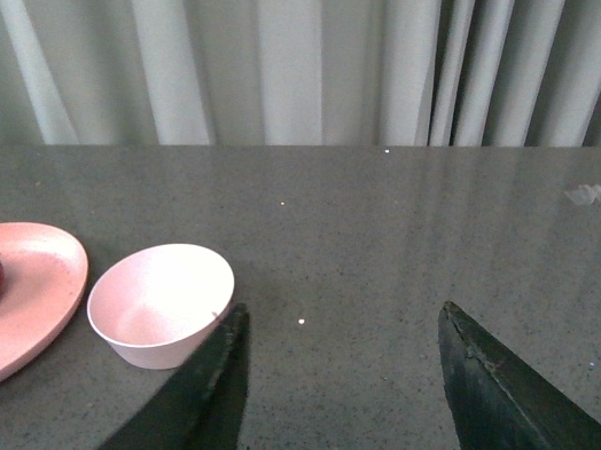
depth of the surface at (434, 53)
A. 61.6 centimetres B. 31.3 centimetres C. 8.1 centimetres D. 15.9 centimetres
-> A.
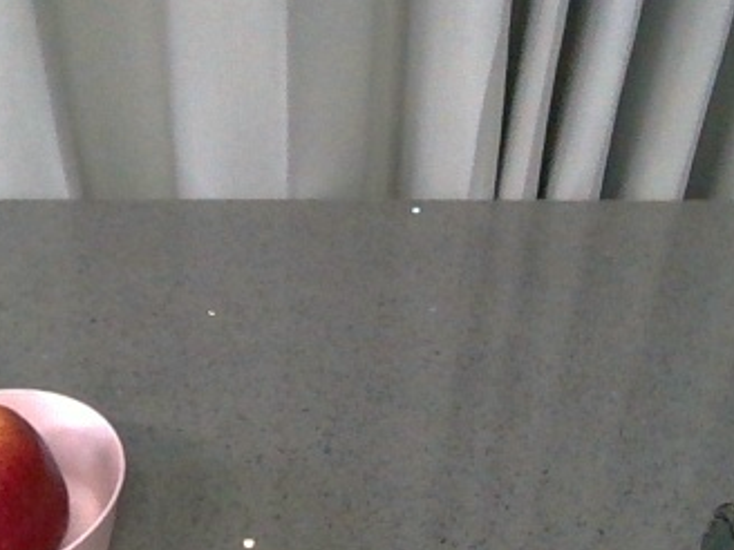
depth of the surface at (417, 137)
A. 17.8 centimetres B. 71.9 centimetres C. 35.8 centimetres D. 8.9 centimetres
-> B.
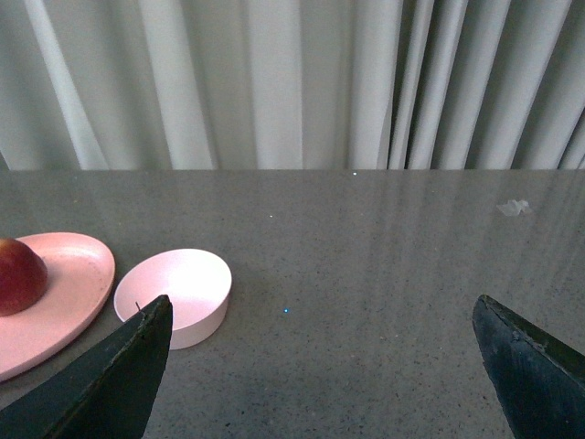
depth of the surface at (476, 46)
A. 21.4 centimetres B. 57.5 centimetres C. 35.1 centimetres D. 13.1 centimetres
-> B.
